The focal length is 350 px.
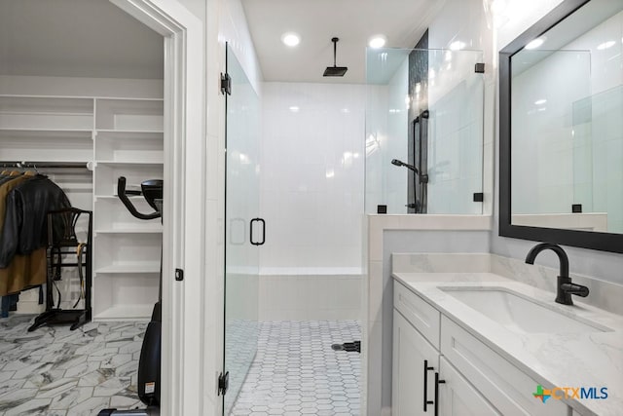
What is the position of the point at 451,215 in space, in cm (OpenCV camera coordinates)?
(75, 4, 188)

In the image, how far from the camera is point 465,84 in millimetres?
1991

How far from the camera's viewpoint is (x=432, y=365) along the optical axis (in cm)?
127

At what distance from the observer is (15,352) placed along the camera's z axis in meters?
2.79

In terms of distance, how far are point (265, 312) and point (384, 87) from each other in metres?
2.63

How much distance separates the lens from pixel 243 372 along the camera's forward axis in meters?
2.36

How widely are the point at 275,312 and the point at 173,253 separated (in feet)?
7.66

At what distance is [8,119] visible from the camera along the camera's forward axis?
350cm

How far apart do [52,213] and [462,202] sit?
11.7 ft

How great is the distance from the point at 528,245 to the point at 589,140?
0.53 metres

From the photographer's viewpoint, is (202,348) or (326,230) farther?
(326,230)

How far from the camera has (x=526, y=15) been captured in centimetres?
158

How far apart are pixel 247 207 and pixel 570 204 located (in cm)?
192

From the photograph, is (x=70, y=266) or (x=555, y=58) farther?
(x=70, y=266)

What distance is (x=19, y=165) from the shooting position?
3.42 metres

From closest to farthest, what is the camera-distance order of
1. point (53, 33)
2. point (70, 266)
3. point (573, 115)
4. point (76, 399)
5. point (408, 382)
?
1. point (573, 115)
2. point (408, 382)
3. point (76, 399)
4. point (53, 33)
5. point (70, 266)

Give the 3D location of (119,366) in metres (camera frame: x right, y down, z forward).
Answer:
(-1.43, 1.18, 2.61)

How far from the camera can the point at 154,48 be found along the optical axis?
10.0ft

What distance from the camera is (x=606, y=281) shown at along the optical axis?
1146mm

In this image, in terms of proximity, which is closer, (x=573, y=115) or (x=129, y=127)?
(x=573, y=115)

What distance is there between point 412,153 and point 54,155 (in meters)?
3.65

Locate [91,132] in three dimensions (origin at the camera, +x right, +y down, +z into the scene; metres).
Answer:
(-2.20, -0.76, 3.50)

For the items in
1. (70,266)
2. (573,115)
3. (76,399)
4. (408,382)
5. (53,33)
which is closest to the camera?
(573,115)
